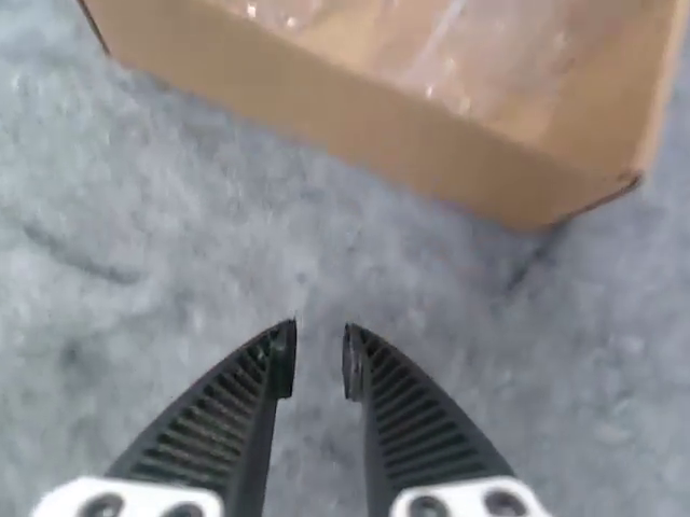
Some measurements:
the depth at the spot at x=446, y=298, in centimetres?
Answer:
roughly 16 centimetres
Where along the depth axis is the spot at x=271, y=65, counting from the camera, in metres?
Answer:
roughly 0.13 metres
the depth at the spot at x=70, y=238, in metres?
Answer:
roughly 0.15 metres
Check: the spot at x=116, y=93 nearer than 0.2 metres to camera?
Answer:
yep
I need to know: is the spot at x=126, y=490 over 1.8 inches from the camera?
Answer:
yep
